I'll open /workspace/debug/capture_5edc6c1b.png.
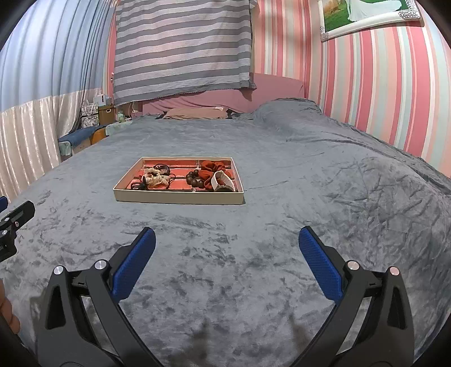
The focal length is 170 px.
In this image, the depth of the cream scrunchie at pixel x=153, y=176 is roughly 46.3 cm.
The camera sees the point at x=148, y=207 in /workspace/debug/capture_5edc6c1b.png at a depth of 38.4 cm.
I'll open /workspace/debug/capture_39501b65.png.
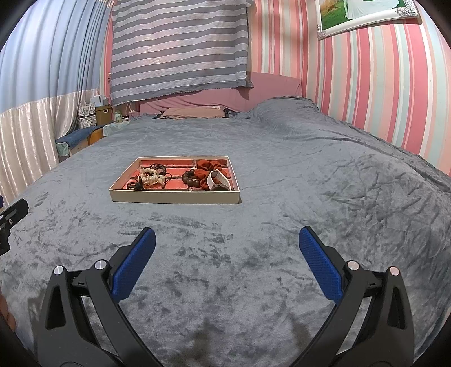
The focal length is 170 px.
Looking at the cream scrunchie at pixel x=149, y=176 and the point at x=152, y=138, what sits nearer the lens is the cream scrunchie at pixel x=149, y=176.
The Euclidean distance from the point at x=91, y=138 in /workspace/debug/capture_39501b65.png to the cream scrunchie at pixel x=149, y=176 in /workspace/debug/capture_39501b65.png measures 191.5 cm.
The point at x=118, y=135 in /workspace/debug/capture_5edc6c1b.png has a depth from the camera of 105.6 cm.
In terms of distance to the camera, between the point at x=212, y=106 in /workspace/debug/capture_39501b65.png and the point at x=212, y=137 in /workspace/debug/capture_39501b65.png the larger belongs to the point at x=212, y=106 in /workspace/debug/capture_39501b65.png.
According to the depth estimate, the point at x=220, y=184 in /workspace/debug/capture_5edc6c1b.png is 45.8 cm from the camera.
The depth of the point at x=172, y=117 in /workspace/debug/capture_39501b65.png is 160.8 cm.
